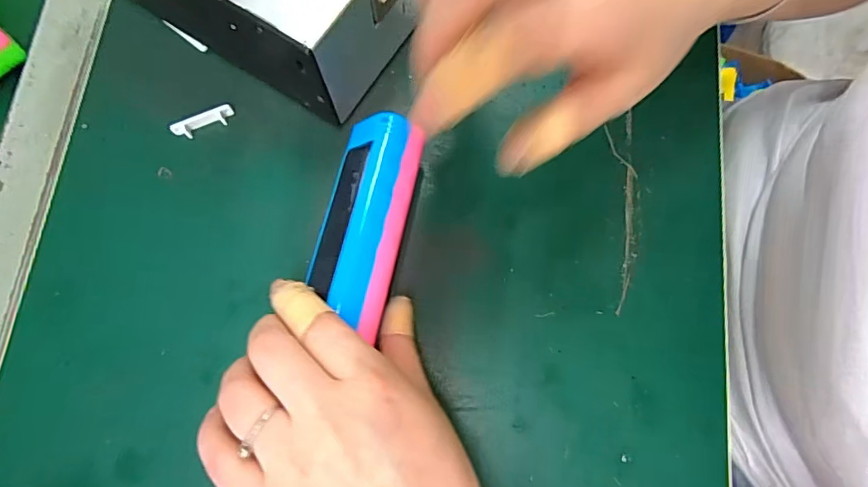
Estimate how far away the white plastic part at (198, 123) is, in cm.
29.2
